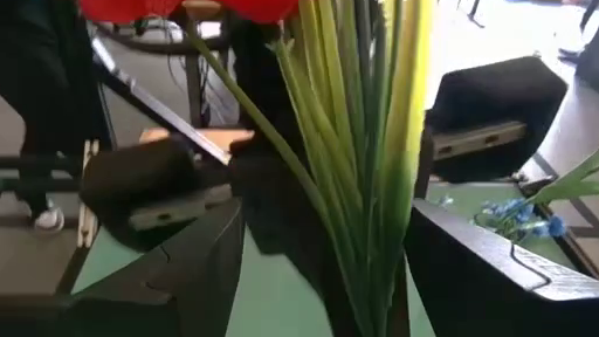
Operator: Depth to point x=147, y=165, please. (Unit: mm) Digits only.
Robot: 142
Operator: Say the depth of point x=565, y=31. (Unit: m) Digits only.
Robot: 3.733
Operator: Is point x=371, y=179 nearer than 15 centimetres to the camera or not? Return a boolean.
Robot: True
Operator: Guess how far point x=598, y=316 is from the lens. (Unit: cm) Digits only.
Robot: 4.9
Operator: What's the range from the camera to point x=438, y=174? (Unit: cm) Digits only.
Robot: 17.2
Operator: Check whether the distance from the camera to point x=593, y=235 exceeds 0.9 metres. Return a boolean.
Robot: True
